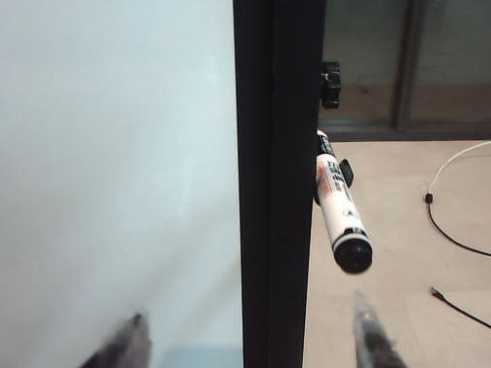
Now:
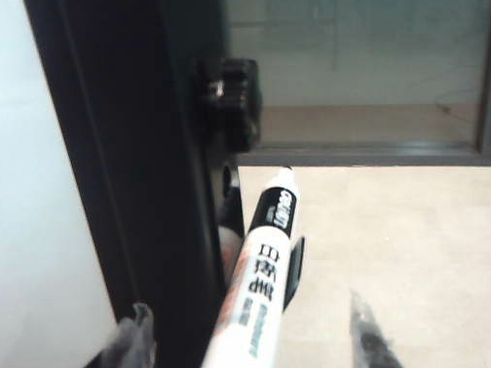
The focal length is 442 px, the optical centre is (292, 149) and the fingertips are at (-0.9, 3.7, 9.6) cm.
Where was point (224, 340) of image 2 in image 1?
[334, 196]
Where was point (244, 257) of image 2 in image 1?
[320, 167]
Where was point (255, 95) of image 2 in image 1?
[337, 80]
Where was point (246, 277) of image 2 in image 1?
[329, 174]
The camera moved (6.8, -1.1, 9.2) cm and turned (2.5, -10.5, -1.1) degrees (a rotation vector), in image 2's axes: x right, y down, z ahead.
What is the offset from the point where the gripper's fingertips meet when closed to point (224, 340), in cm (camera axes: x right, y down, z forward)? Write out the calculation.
Same point in image 1: (334, 196)
Lens distortion: small
Without the rotation = (334, 196) rotated by (-2.5, 10.5, 1.1) degrees = (417, 219)
Shift in x = 417 − 224 = 193 px
Pixels from centre = 417 − 292 = 125 px
Depth = (focal length × move right − pixels from centre × move ahead) / shift = (442 × 6.8 − 125 × 9.2) / 193 = (3005.6 − 1150) / 193 = 1855.6 / 193 = 9.6 cm
Right of the camera = (x − centre x) × depth / focal length = (224 − 292) × 9.6 / 442 = -1.5 cm
Down from the camera = (y − centre y) × depth / focal length = (340 − 149) × 9.6 / 442 = 4.1 cm
From the fingertips = (right, down, depth) − fingertips = (-1.5, 4.1, 9.6) − (-0.9, 3.7, 9.6) = (-0.6, 0.4, 0.0) cm
Would the fingertips close on that exact spot? yes
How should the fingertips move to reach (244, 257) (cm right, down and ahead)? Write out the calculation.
Same point in image 1: (320, 167)
Lens distortion: small
Without the rotation = (320, 167) rotated by (-2.5, 10.5, 1.1) degrees = (403, 189)
Shift in x = 403 − 244 = 159 px
Pixels from centre = 403 − 292 = 111 px
Depth = (focal length × move right − pixels from centre × move ahead) / shift = (442 × 6.8 − 111 × 9.2) / 159 = (3005.6 − 1021.2) / 159 = 1984.4 / 159 = 12.5 cm
Right of the camera = (x − centre x) × depth / focal length = (244 − 292) × 12.5 / 442 = -1.4 cm
Down from the camera = (y − centre y) × depth / focal length = (257 − 149) × 12.5 / 442 = 3.1 cm
From the fingertips = (right, down, depth) − fingertips = (-1.4, 3.1, 12.5) − (-0.9, 3.7, 9.6) = (-0.5, -0.6, 2.9) cm
Would the fingertips close on that exact spot? no
